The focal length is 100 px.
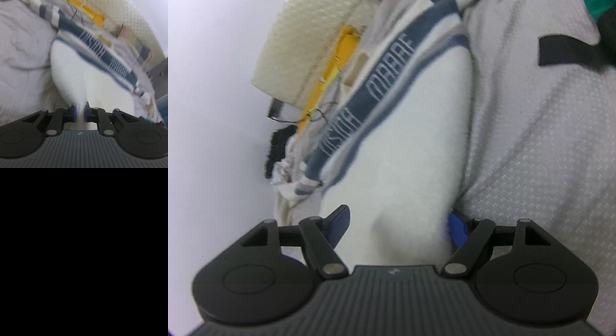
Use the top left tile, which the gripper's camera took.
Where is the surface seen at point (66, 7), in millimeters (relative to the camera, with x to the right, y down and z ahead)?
(-117, -521, 487)

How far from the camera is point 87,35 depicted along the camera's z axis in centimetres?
38.2

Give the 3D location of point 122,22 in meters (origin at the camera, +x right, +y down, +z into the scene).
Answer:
(0.487, -0.745, 0.936)

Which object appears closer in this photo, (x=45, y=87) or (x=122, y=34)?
(x=45, y=87)

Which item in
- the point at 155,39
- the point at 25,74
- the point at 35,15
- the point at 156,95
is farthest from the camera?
the point at 156,95

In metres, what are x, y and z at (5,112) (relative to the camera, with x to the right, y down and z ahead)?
(-0.147, 0.055, 0.129)

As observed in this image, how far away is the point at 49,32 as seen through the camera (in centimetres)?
31.9

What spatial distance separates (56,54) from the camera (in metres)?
0.251

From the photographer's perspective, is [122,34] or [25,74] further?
[122,34]

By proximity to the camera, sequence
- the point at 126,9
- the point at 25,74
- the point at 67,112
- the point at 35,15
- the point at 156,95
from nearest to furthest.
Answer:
the point at 67,112
the point at 25,74
the point at 35,15
the point at 126,9
the point at 156,95

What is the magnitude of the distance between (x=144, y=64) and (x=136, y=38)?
45.4cm

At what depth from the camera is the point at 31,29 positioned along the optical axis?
0.255 meters

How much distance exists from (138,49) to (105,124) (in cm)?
128.7

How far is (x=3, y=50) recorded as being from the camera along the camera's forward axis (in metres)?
0.162

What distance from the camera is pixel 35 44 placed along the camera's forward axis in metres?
0.249

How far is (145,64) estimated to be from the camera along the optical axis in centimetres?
126.0

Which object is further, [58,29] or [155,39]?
[155,39]

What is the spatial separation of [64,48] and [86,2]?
0.940 meters

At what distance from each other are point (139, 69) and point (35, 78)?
44.81 inches

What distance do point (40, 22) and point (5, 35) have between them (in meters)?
0.179

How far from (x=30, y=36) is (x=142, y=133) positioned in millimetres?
343

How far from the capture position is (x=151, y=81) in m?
1.638

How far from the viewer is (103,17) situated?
89.0cm
